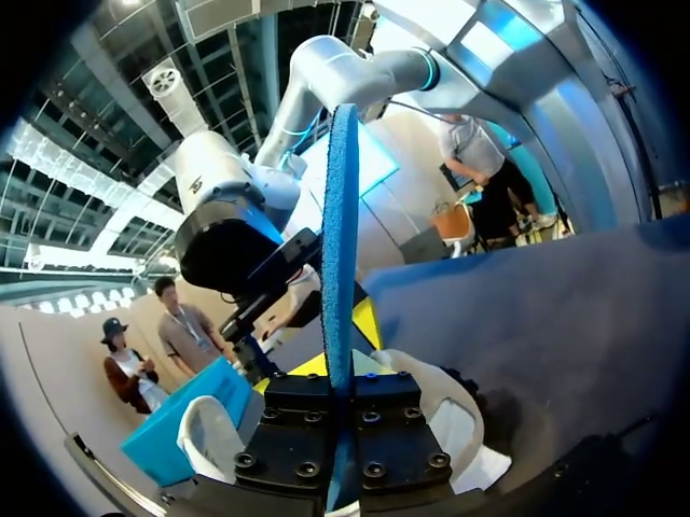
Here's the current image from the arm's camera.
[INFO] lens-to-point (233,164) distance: 0.23 meters
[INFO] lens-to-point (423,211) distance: 2.15 meters
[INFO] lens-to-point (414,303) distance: 0.44 meters
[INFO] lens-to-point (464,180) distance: 2.16 meters
